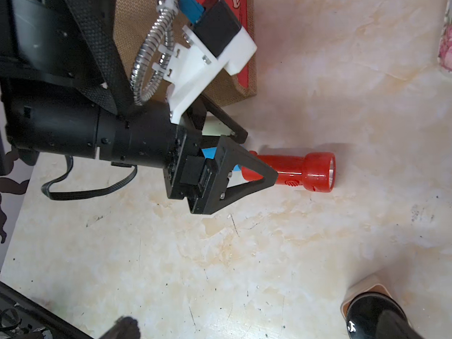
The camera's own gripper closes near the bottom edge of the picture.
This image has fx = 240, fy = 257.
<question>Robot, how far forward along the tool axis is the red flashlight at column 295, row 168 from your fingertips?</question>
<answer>22.1 centimeters</answer>
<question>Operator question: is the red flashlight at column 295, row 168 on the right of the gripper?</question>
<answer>Yes</answer>
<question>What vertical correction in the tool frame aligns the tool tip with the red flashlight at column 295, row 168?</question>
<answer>2.6 centimeters down</answer>
